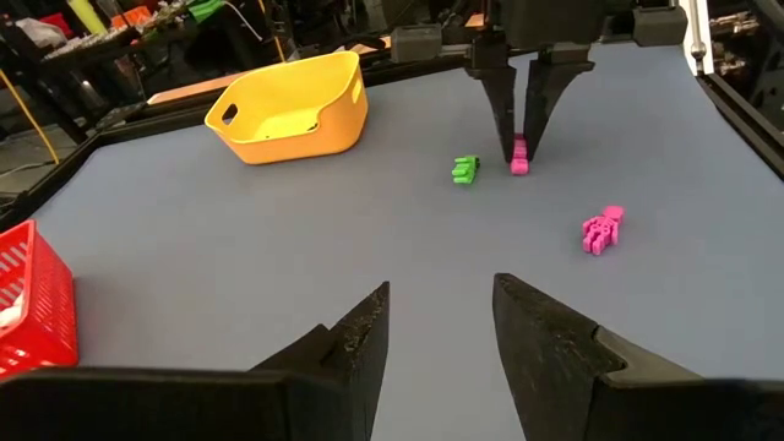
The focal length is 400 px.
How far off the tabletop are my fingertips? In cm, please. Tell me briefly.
To bring its tips level with the tabletop, the hand must descend 10.9 centimeters.
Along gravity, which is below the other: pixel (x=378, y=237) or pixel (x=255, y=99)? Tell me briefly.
Of pixel (x=378, y=237) and pixel (x=255, y=99), pixel (x=378, y=237) is lower.
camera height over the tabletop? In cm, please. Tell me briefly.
The camera is 19.8 centimeters above the tabletop.
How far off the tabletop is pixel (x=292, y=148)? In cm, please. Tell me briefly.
Pixel (x=292, y=148) is 1.7 centimeters above the tabletop.
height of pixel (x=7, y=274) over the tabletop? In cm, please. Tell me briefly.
Measured up from the tabletop, pixel (x=7, y=274) is at 2.9 centimeters.
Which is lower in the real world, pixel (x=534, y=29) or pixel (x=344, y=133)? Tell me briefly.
The one that's lower is pixel (x=344, y=133).
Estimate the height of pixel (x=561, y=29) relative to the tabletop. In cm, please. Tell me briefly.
Relative to the tabletop, the height of pixel (x=561, y=29) is 10.9 centimeters.
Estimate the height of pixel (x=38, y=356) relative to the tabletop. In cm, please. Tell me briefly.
Measured up from the tabletop, pixel (x=38, y=356) is at 2.8 centimeters.
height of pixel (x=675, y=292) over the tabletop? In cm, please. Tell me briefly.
Relative to the tabletop, the height of pixel (x=675, y=292) is 0.0 centimeters.
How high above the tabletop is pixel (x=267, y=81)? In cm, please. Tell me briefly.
Pixel (x=267, y=81) is 5.1 centimeters above the tabletop.
